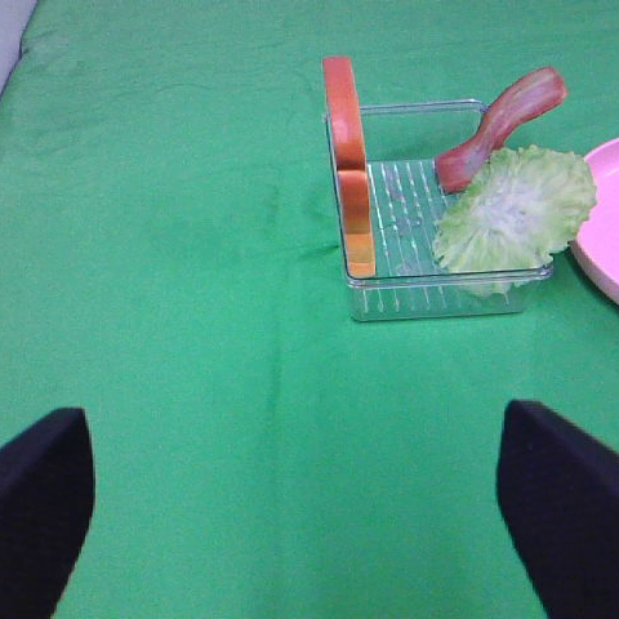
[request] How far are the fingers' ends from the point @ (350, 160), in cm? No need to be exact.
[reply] 28 centimetres
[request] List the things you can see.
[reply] A clear container holding a lettuce-like leaf, a reddish strip resembling bacon and an orange-red curved item, plus part of a pink plate, a green cloth and two dark gripper fingers.
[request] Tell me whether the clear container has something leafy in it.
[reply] Yes, it does.
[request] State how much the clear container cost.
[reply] Can't tell from the photo.
